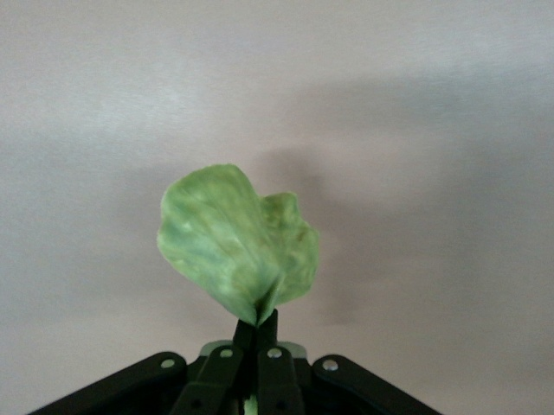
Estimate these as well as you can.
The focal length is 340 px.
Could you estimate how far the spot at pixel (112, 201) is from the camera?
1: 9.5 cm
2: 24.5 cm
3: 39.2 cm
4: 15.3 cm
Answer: 2
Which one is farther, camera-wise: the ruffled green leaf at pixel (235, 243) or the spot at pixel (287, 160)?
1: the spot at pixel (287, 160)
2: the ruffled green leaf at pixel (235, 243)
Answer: 1
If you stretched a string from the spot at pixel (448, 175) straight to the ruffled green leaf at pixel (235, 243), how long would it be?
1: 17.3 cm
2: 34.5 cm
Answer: 1
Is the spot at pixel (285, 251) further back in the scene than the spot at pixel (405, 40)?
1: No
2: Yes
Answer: 1
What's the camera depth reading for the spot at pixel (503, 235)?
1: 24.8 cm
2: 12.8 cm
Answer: 1
